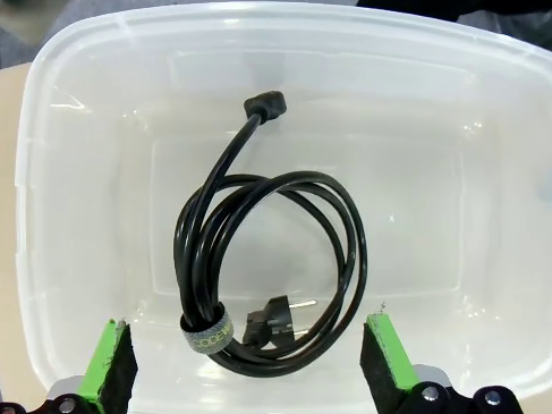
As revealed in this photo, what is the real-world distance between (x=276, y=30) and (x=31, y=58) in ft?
4.275

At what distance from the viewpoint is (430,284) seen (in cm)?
30.5

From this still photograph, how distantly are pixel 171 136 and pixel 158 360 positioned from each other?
0.169 m

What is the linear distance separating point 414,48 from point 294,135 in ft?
0.362

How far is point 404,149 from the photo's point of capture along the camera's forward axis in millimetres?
302

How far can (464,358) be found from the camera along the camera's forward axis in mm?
271

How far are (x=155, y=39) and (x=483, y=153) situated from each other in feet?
0.835

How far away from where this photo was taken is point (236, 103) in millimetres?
288

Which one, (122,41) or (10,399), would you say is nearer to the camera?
(122,41)

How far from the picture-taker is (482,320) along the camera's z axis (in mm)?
291

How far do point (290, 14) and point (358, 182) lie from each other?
0.143 m

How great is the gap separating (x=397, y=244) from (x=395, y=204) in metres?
0.030

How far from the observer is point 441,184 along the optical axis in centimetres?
30.6

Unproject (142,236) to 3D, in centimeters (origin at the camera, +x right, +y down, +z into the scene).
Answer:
(-9.7, 2.1, 28.8)

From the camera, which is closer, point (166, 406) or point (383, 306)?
point (166, 406)

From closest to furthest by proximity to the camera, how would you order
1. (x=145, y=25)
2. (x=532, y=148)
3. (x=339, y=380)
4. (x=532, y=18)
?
(x=145, y=25), (x=532, y=148), (x=339, y=380), (x=532, y=18)

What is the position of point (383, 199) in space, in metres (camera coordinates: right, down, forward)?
(0.081, -0.006, 0.302)

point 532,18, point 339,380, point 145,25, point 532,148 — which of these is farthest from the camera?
point 532,18

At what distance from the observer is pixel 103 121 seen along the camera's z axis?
262 millimetres

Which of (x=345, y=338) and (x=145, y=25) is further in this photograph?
(x=345, y=338)

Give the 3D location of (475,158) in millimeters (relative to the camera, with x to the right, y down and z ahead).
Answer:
(161, -40, 303)

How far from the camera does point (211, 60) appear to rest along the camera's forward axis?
234 millimetres

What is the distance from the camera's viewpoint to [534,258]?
24.8 cm
